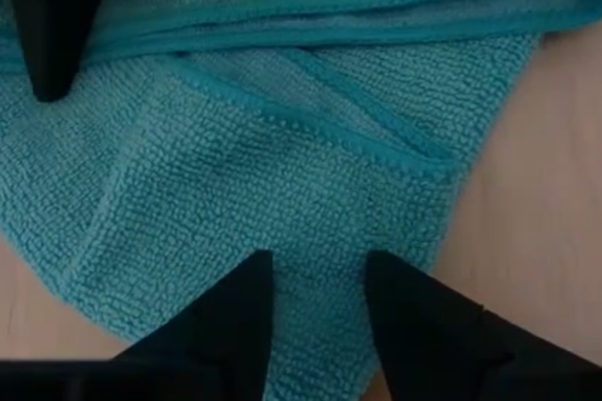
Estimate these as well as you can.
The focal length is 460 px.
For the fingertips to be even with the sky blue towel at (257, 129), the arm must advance 2 centimeters.
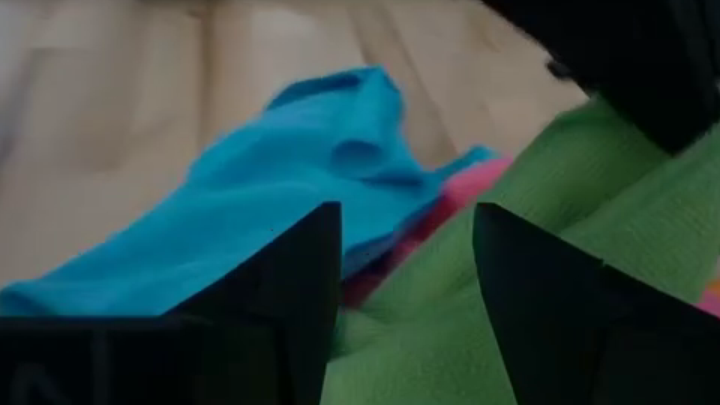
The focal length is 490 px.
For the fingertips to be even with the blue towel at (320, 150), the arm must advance 20 centimeters.
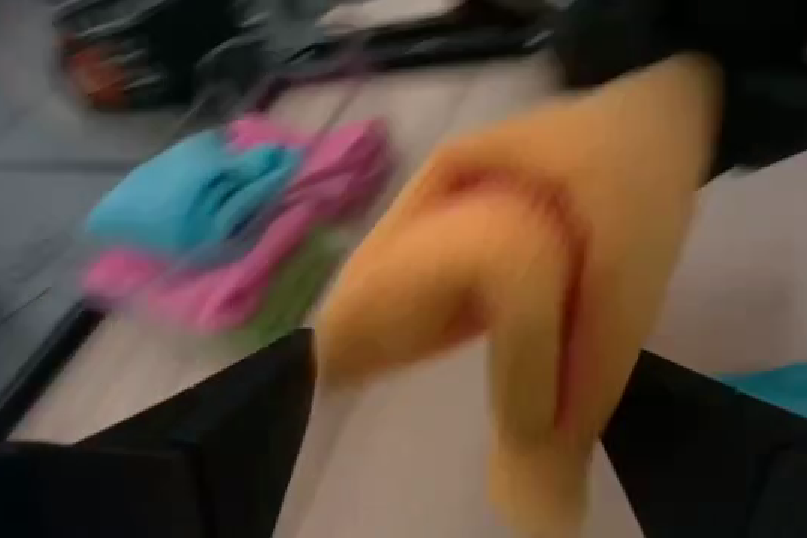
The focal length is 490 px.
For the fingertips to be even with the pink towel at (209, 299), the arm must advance 17 centimeters.
